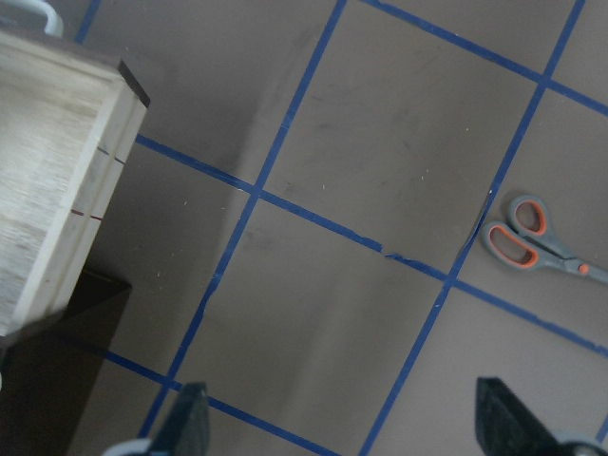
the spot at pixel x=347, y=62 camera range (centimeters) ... 47.7
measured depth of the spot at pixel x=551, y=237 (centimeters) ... 48.1
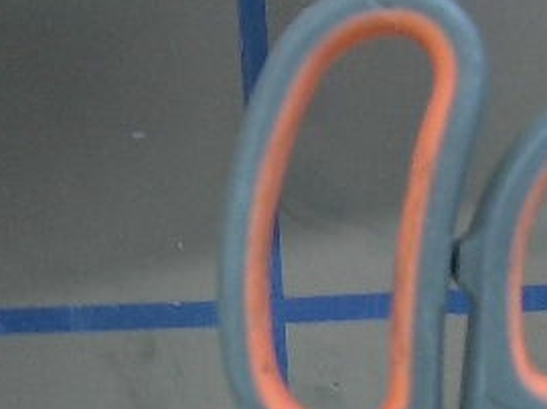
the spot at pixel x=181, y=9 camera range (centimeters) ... 34.9
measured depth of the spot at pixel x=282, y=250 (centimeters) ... 34.9
